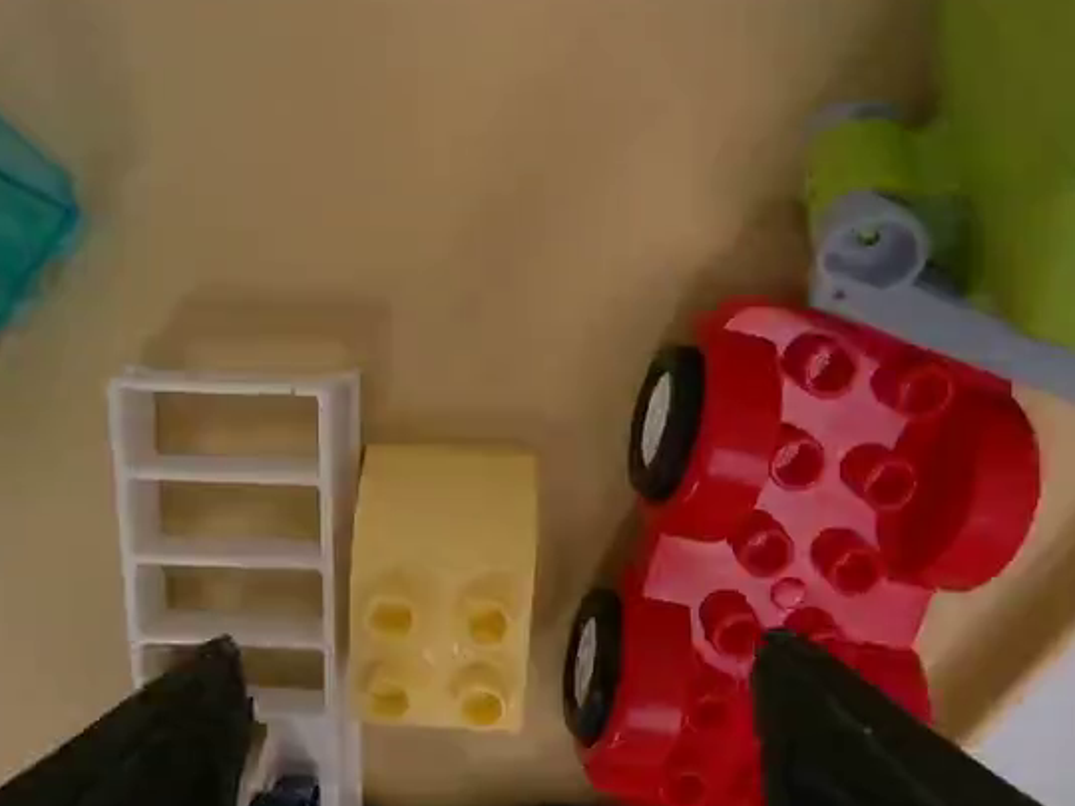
The width across the pale yellow block works out to 3.2 cm.
The maximum extent of the pale yellow block is roughly 5.1 cm.
The camera sees the pale yellow block at a depth of 13.5 cm.
In camera coordinates, the red car has a depth of 13.3 cm.
The real-world distance between the red car at pixel (771,546) and the pale yellow block at pixel (444,584) is approximately 5.7 cm.
